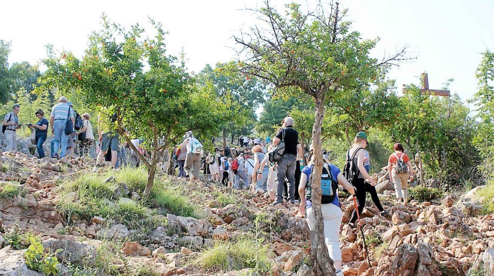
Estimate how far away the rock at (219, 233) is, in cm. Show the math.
Edges: (212, 233), (228, 233)
True size ≈ 23.0 cm
Apparent size = 228 - 212 = 16 px
Focal length ≈ 460 px
Depth = focal length * true size / apparent size = 460 * 23.0 / 16 = 661.2 cm
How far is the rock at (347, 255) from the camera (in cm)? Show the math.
Edges: (347, 246), (347, 262)
True size ≈ 22.5 cm
Apparent size = 262 - 246 = 16 px
Depth = focal length * true size / apparent size = 460 * 22.5 / 16 = 646.9 cm
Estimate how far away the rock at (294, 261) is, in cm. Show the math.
Edges: (300, 250), (287, 271)
True size ≈ 29.9 cm
Apparent size = sqrt((300 - 287)^2 + (271 - 250)^2) = 25 px
Depth = focal length * true size / apparent size = 460 * 29.9 / 25 = 550.2 cm
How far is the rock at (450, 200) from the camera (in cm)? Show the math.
Edges: (444, 206), (455, 196)
True size ≈ 30.9 cm
Apparent size = sqrt((455 - 444)^2 + (206 - 196)^2) = 15 px
Depth = focal length * true size / apparent size = 460 * 30.9 / 15 = 947.6 cm
